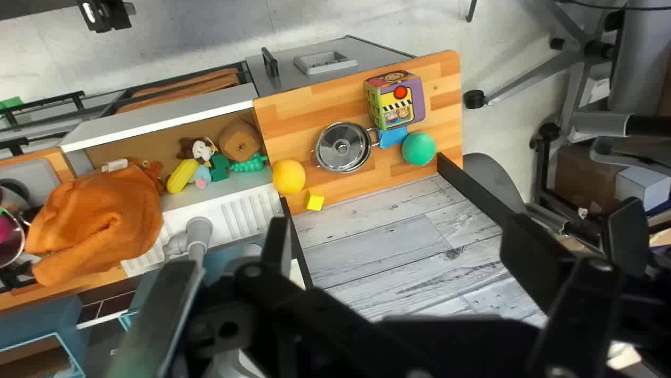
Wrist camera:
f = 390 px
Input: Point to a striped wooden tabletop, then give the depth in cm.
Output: (293,117), 70 centimetres
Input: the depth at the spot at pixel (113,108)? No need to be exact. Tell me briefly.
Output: Looks like 87 centimetres.
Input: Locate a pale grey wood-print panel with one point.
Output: (400,254)
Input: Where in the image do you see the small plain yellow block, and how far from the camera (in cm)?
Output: (314,200), 77 centimetres
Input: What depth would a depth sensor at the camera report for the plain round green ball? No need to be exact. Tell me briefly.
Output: Maybe 74 centimetres.
